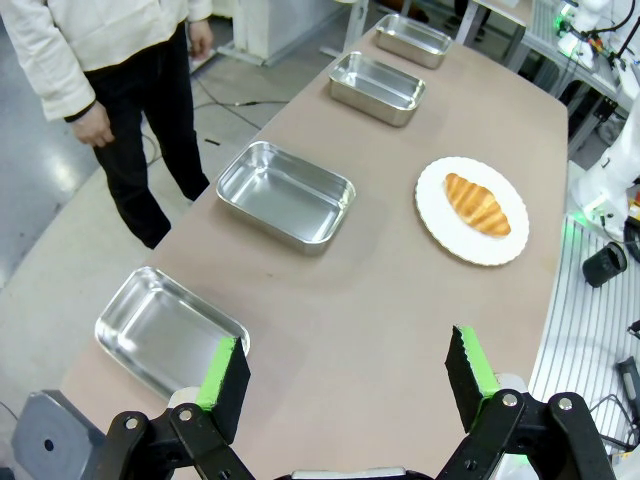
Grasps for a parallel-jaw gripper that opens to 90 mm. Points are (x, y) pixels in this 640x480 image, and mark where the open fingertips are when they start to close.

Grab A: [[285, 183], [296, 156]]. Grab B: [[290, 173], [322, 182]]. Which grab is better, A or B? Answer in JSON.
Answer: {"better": "A", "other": "too_narrow"}

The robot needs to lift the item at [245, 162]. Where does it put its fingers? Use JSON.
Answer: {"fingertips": [[327, 219], [349, 231]]}

